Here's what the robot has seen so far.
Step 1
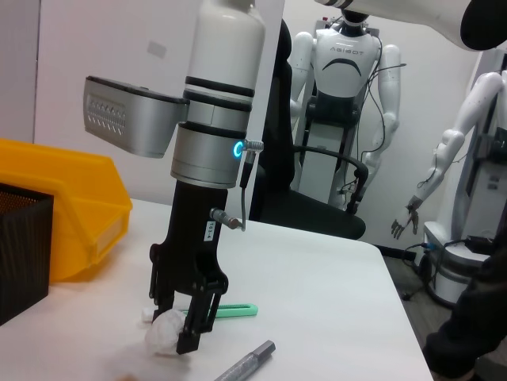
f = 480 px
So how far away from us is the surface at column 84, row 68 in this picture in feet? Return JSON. {"result_ft": 2.7}
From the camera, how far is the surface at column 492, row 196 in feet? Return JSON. {"result_ft": 8.5}
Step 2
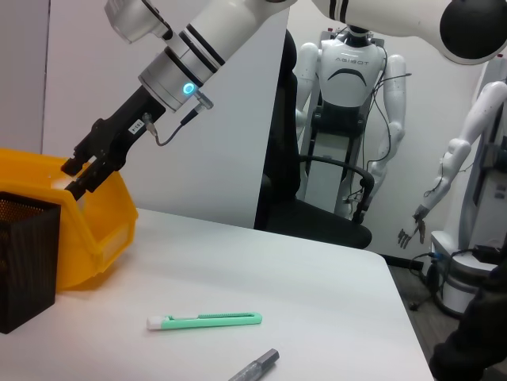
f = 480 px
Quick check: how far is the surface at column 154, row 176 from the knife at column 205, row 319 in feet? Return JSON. {"result_ft": 1.4}
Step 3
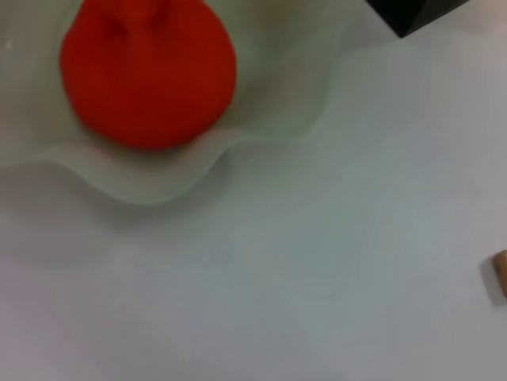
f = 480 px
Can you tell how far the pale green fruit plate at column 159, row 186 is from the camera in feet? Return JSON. {"result_ft": 0.7}
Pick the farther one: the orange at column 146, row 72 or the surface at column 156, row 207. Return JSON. {"result": "surface at column 156, row 207"}
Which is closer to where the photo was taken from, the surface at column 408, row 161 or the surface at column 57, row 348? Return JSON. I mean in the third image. {"result": "surface at column 57, row 348"}
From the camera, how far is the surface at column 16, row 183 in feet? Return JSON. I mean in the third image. {"result_ft": 0.8}
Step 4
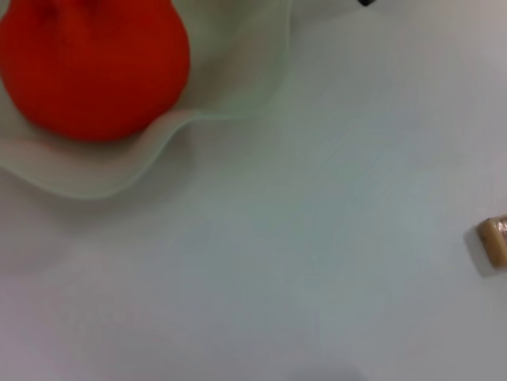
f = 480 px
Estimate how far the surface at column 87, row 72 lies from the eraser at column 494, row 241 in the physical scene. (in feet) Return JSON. {"result_ft": 0.6}
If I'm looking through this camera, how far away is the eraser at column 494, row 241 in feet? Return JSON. {"result_ft": 0.7}
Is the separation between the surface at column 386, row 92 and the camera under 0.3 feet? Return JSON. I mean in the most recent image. {"result": false}
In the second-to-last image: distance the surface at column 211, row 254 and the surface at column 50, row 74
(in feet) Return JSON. {"result_ft": 0.4}
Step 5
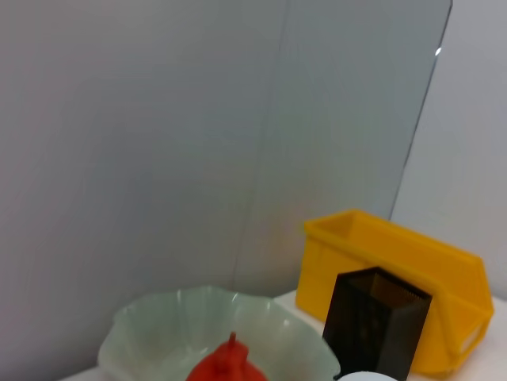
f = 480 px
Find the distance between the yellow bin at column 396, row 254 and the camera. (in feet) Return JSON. {"result_ft": 2.2}
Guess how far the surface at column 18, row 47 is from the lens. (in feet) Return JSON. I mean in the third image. {"result_ft": 0.8}
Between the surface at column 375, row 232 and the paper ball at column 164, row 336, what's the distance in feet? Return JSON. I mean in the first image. {"result_ft": 8.7}
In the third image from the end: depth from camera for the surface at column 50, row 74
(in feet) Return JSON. {"result_ft": 0.8}
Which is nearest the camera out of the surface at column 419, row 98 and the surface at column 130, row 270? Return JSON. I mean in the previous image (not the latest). {"result": "surface at column 130, row 270"}
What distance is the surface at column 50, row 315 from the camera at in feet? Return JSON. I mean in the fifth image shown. {"result_ft": 1.5}
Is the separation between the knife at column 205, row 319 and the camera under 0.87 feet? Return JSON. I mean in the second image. {"result": false}
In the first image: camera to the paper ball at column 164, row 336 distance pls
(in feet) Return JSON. {"result_ft": 1.4}
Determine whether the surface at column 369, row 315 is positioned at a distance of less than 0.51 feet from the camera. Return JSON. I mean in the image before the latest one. {"result": false}
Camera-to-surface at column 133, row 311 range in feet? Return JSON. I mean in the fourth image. {"result_ft": 0.7}
